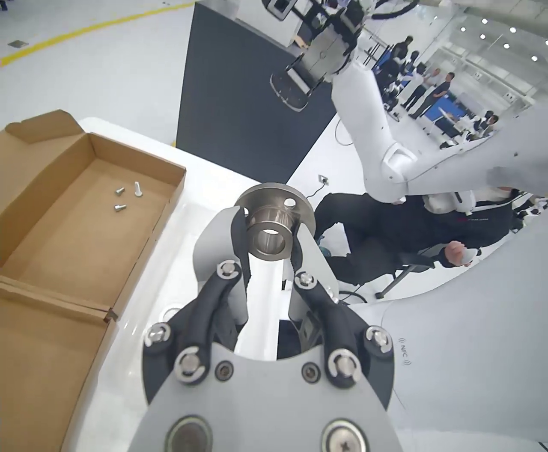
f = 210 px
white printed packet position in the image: Not visible.
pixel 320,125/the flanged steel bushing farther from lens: Pixel 320,125.
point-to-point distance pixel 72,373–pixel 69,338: 2.0 inches.
